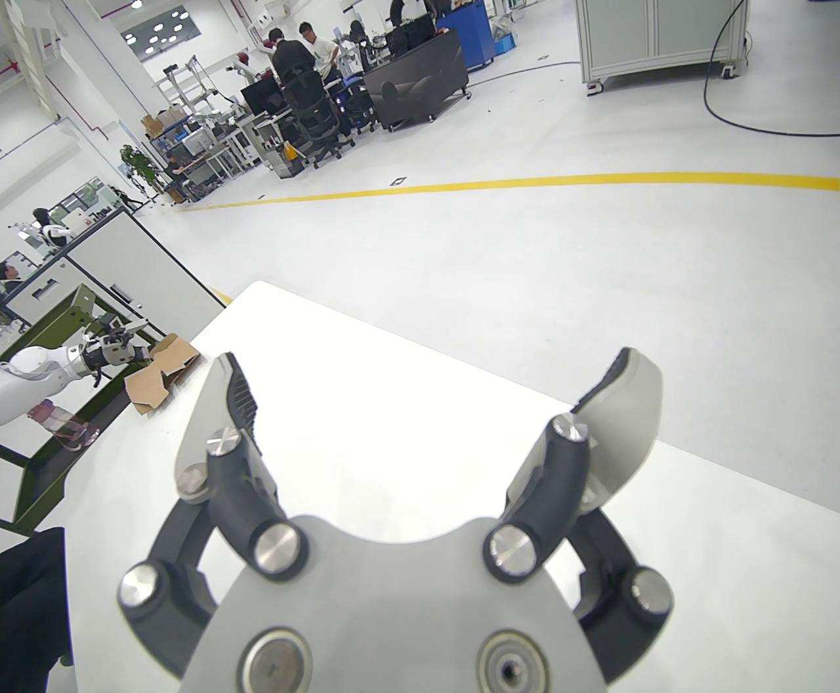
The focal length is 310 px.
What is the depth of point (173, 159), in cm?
403.4
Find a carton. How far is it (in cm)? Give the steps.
Position in the image: (161, 372)
Edges: (133, 404), (187, 342)
Size in the image = sqrt((187 - 133)^2 + (404 - 342)^2) = 82 px
True size: about 14.8 cm
Depth = focal length * true size / size in the image = 310 * 14.8 / 82 = 56.0 cm
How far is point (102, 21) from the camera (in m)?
3.790
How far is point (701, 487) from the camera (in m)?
0.209
